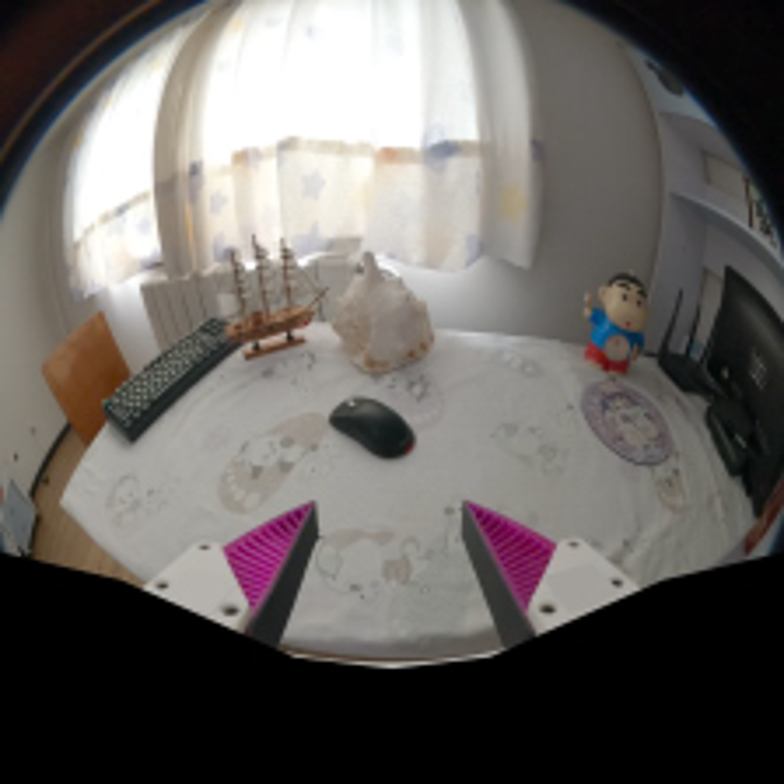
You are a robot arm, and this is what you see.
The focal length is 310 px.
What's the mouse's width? About 2.6 in.
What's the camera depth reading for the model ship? About 21.4 in.
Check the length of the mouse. About 4.9 in.
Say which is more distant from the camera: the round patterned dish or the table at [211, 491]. The round patterned dish.
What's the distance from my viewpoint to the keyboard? About 18.2 in.
